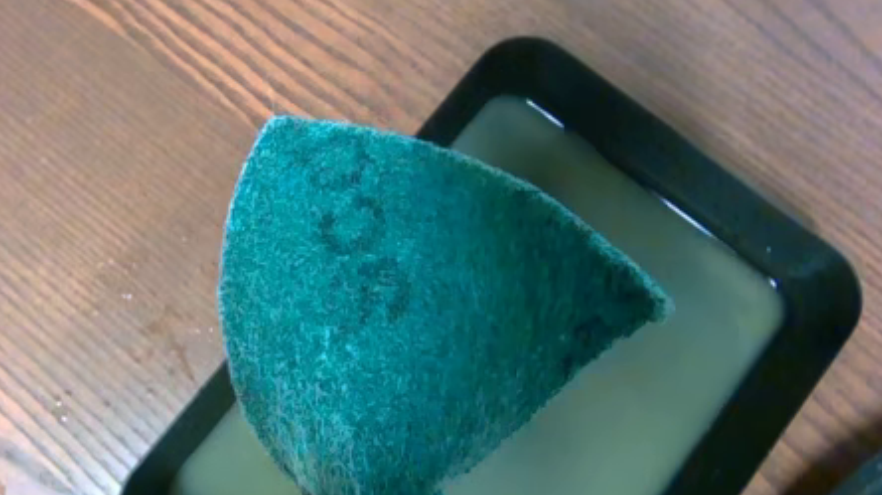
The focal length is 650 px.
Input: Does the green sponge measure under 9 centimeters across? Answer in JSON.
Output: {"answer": true}
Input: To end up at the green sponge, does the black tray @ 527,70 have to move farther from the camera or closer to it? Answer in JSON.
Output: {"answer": "closer"}
